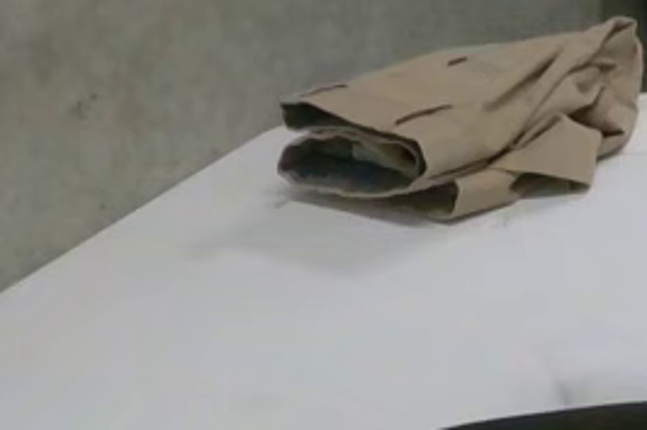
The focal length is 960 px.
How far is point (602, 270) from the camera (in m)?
0.521
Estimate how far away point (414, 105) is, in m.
0.661
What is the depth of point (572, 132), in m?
0.639
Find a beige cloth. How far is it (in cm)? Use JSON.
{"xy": [453, 132], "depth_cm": 62.2}
